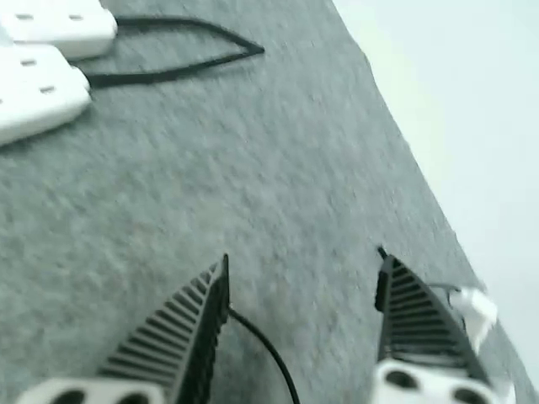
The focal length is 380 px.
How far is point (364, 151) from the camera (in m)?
0.355
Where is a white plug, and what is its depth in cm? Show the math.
Location: (44, 92)
Edge pixels: (45, 45), (45, 130)
Apparent size = 130 - 45 = 85 px
True size ≈ 3.5 cm
Distance from the camera = focal length × true size / apparent size = 380 × 3.5 / 85 = 15.6 cm
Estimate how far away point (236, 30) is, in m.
0.272
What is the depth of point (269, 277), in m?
0.226
